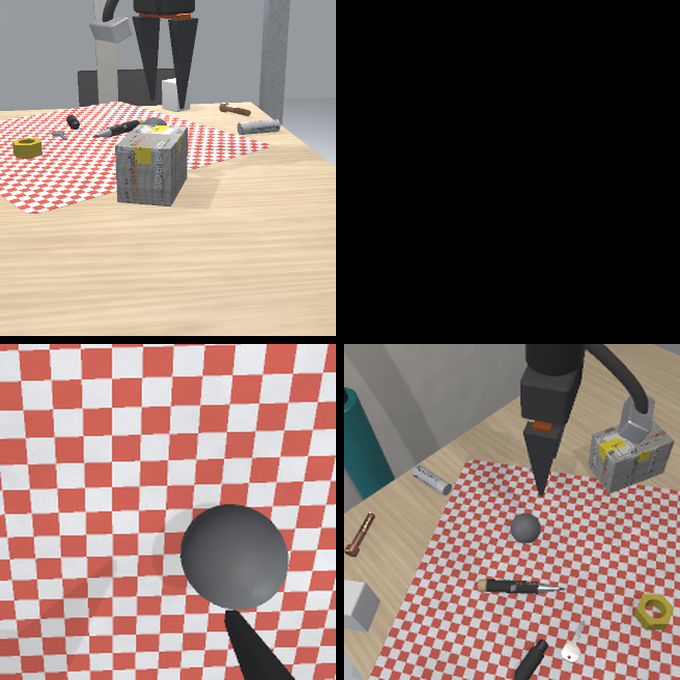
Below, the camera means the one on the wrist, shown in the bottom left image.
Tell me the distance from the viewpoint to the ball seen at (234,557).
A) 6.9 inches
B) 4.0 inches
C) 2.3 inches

A) 6.9 inches

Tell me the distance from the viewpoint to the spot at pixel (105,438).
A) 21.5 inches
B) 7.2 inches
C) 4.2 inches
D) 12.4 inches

B) 7.2 inches

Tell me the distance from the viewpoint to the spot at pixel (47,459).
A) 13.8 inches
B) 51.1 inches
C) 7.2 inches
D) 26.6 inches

C) 7.2 inches

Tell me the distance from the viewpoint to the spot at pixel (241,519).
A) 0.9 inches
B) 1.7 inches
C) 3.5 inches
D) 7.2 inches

D) 7.2 inches

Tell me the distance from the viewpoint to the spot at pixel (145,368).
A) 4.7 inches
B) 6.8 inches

B) 6.8 inches

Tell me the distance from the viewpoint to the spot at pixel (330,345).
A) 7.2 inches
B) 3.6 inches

A) 7.2 inches

